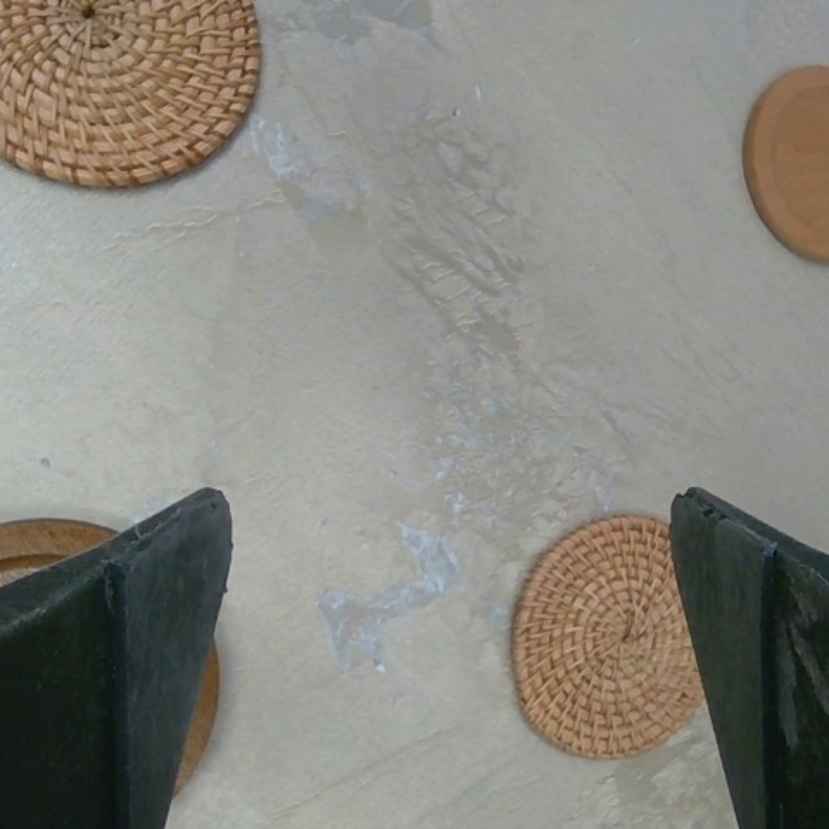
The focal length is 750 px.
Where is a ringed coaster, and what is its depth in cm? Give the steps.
Location: (822, 147)
Edges: (822, 66), (822, 261)
Apparent size = 261 − 66 = 195 px
Physical size ≈ 9.0 cm
Distance = focal length × physical size / apparent size = 750 × 9.0 / 195 = 34.6 cm
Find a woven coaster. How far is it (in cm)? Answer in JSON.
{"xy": [95, 87], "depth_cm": 24.2}
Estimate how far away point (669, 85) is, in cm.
32.1
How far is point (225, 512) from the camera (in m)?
0.147
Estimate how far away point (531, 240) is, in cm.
29.9
